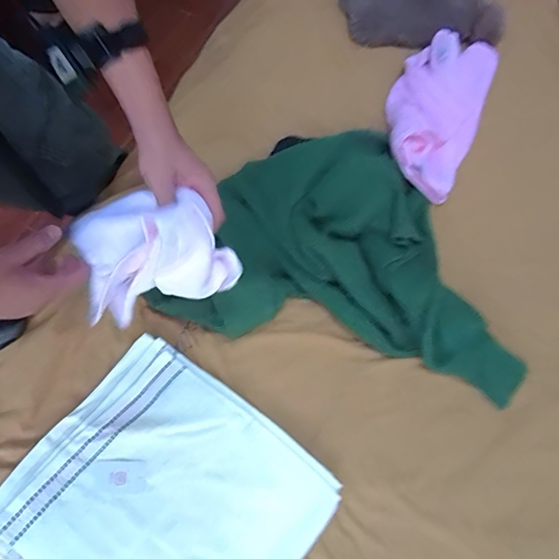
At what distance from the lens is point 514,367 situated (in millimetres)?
618

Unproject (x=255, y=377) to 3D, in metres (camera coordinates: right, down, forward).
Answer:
(-0.037, 0.148, 0.658)

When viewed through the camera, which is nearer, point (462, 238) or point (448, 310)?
point (448, 310)

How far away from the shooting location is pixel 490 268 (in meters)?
0.903

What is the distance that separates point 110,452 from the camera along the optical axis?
592 mm

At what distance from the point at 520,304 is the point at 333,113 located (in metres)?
0.532

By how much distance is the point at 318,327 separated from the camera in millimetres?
680

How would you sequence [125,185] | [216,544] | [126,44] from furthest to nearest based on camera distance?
[125,185]
[216,544]
[126,44]

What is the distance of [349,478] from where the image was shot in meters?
0.605

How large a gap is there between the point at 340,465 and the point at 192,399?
0.753ft

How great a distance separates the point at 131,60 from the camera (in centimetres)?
44.9

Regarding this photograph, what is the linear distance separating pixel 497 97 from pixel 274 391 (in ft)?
2.341

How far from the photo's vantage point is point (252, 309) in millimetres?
652

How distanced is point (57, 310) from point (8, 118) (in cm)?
27.3

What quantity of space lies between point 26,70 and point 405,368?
2.191 feet

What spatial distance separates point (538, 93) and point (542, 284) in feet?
1.187

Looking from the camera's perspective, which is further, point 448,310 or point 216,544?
point 448,310

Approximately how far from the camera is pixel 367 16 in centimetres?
85.4

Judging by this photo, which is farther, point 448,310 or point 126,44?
point 448,310

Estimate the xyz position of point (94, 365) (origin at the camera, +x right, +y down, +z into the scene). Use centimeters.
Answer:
(-27.6, 12.9, 64.7)

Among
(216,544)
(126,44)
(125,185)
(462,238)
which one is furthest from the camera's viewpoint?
(462,238)

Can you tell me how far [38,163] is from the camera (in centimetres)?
58.3

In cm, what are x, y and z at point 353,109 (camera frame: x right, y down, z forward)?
(14.4, -33.0, 84.4)
